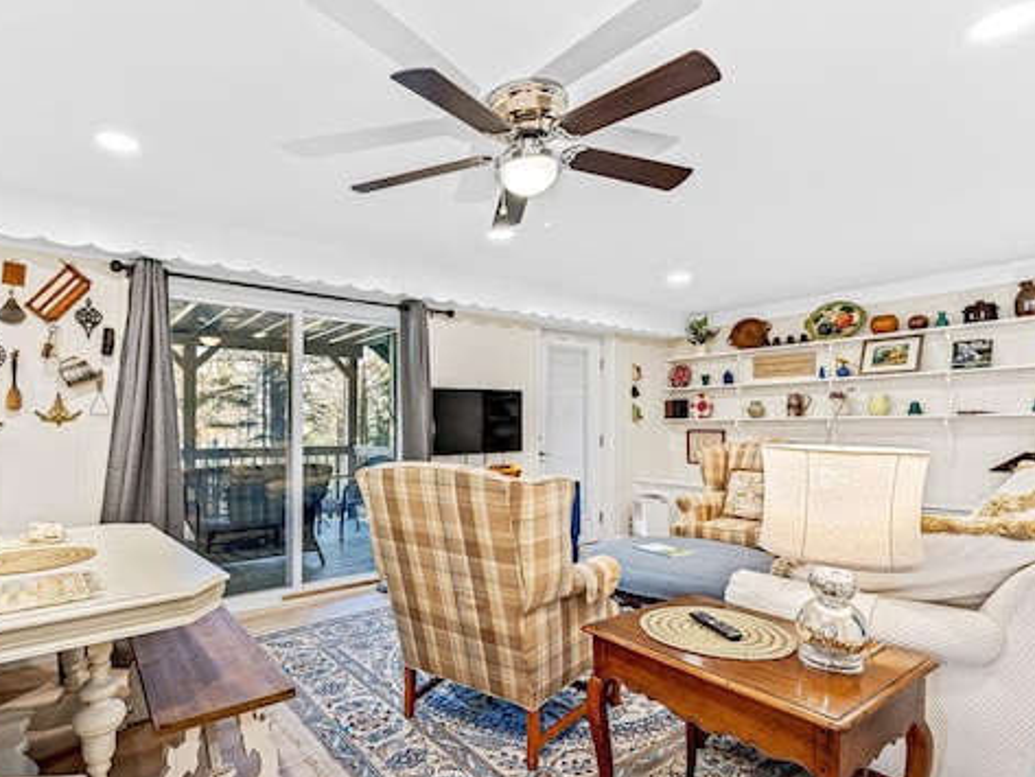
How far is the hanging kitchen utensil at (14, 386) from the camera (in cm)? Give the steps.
Opposite edges: (14, 349), (14, 412)
Actual size ≈ 33.6 cm
Size in the image = 412 - 349 = 63 px
Focal length ≈ 590 px
Distance from the camera = focal length · actual size / size in the image = 590 · 33.6 / 63 = 314.7 cm
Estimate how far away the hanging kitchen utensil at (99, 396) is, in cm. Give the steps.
Opposite edges: (101, 369), (101, 416)
Actual size ≈ 27.3 cm
Size in the image = 416 - 369 = 47 px
Distance from the camera = focal length · actual size / size in the image = 590 · 27.3 / 47 = 342.7 cm
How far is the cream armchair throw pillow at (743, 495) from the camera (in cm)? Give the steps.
Opposite edges: (743, 469), (743, 519)
Actual size ≈ 37.2 cm
Size in the image = 519 - 469 = 50 px
Distance from the camera = focal length · actual size / size in the image = 590 · 37.2 / 50 = 439.0 cm
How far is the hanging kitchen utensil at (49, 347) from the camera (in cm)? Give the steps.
Opposite edges: (51, 324), (49, 376)
Actual size ≈ 28.9 cm
Size in the image = √((51 - 49)² + (376 - 324)²) = 52 px
Distance from the camera = focal length · actual size / size in the image = 590 · 28.9 / 52 = 327.9 cm
